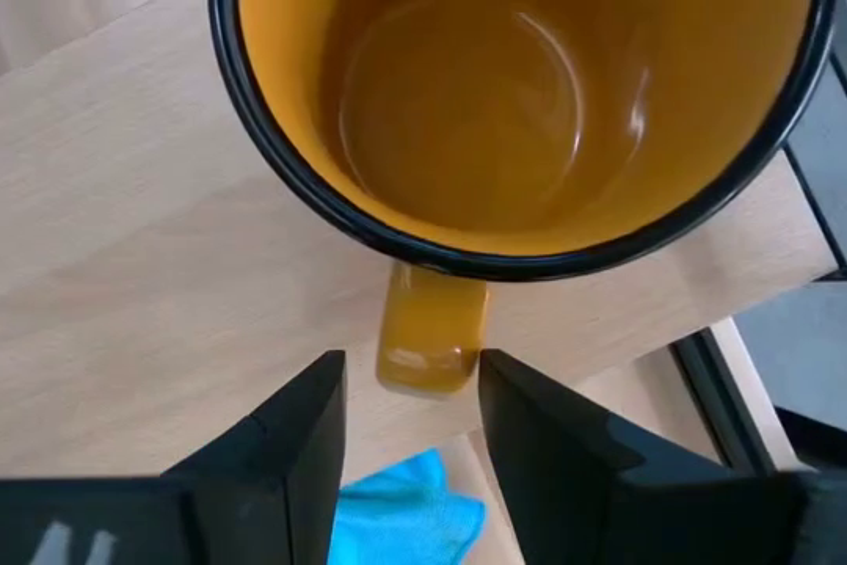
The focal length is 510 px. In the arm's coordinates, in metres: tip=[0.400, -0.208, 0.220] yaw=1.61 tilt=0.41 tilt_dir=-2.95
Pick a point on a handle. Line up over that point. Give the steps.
Handle: pixel (435, 303)
Spot straight below the gripper: (418, 368)
Error right in the picture ≈ 0.005 m
Error up in the picture ≈ 0.014 m
Picture right, in the arm's axes = (cos(yaw), sin(yaw)) = (cos(1.61), sin(1.61)) = (-0.039, 0.999)
Picture up, in the arm's axes = (-sin(yaw), cos(yaw)) = (-0.999, -0.039)
Move = error right × picture right + error up × picture up = 0.005 × (-0.039, 0.999) + 0.014 × (-0.999, -0.039) = (-0.014, 0.004) m
Goal = tip + move = (0.400, -0.208) + (-0.014, 0.004) = (0.386, -0.204) m
Distance to move = √((-0.014)² + 0.004²) = 0.015 m
Lined up to begin with (within 0.02 m)? 0.015 < 0.02, so yes
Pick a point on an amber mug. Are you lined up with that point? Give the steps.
Amber mug: pixel (515, 135)
Spot straight below the gripper: (418, 368)
Error right in the picture ≈ 0.031 m
Error up in the picture ≈ 0.065 m
Picture right, in the arm's axes = (cos(yaw), sin(yaw)) = (cos(1.61), sin(1.61)) = (-0.039, 0.999)
Picture up, in the arm's axes = (-sin(yaw), cos(yaw)) = (-0.999, -0.039)
Move = error right × picture right + error up × picture up = 0.031 × (-0.039, 0.999) + 0.065 × (-0.999, -0.039) = (-0.066, 0.028) m
Goal = tip + move = (0.400, -0.208) + (-0.066, 0.028) = (0.334, -0.180) m
Distance to move = √((-0.066)² + 0.028²) = 0.072 m
Lined up (within 0.02 m)? 0.072 ≥ 0.02, so no
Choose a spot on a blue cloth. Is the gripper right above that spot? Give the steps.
Blue cloth: pixel (403, 523)
Spot straight below the gripper: (418, 368)
Error right in the picture ≈ -0.003 m
Error up in the picture ≈ -0.114 m
Picture right, in the arm's axes = (cos(yaw), sin(yaw)) = (cos(1.61), sin(1.61)) = (-0.039, 0.999)
Picture up, in the arm's axes = (-sin(yaw), cos(yaw)) = (-0.999, -0.039)
Move = error right × picture right + error up × picture up = -0.003 × (-0.039, 0.999) + (-0.114) × (-0.999, -0.039) = (0.114, 0.001) m
Goal = tip + move = (0.400, -0.208) + (0.114, 0.001) = (0.514, -0.207) m
Distance to move = √(0.114² + 0.001²) = 0.114 m
Lined up (within 0.02 m)? 0.114 ≥ 0.02, so no
